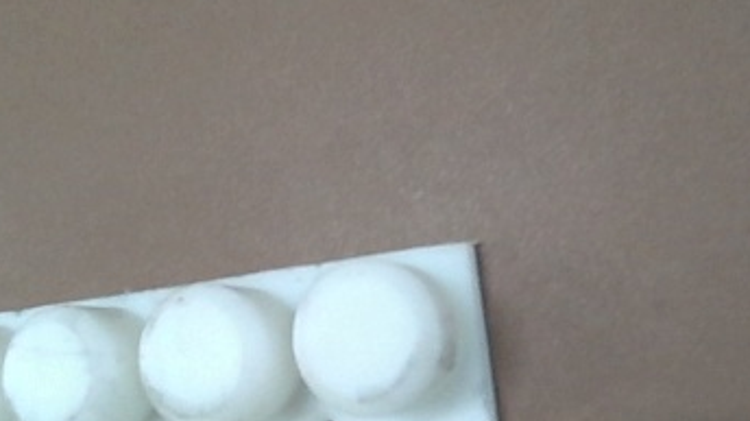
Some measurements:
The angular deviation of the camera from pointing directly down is 22°.
